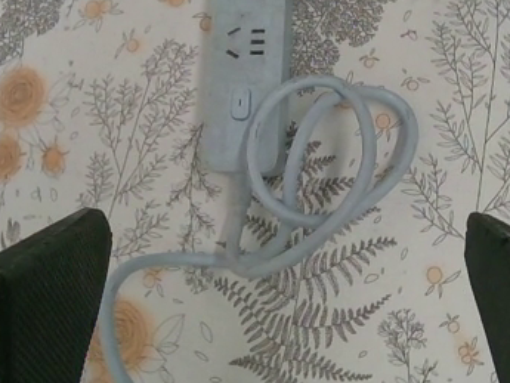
L/R offset from the jaws to the grey power strip at (246, 17): Left 1 inch
forward fingertip travel left to the grey power strip at (246, 17): 7 inches
